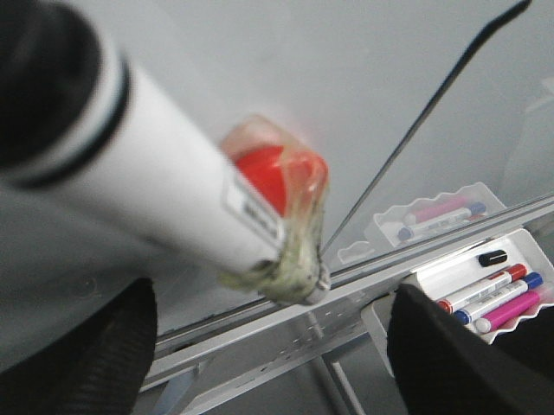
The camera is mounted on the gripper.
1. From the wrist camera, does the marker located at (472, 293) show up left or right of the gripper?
right
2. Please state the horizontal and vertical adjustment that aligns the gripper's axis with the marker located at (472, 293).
right by 21.0cm and down by 19.0cm
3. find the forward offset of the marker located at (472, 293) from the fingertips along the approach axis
28.8cm
